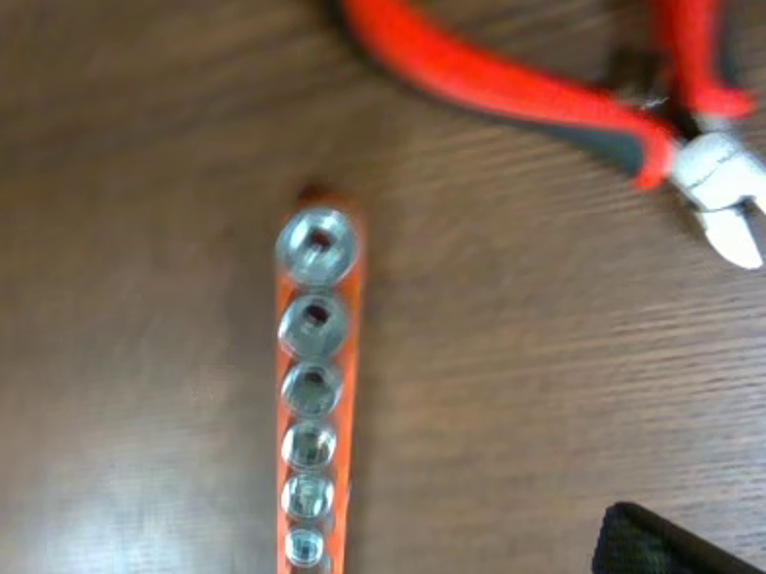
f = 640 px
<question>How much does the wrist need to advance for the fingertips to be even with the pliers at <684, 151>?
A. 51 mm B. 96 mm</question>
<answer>A</answer>
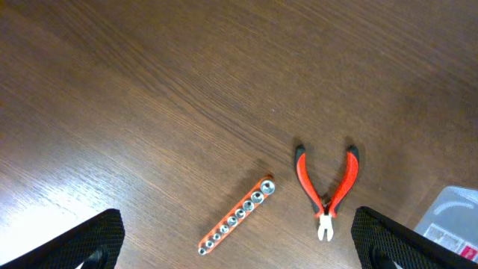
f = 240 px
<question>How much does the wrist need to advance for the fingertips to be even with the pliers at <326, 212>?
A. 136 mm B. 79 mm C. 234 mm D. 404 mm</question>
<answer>A</answer>
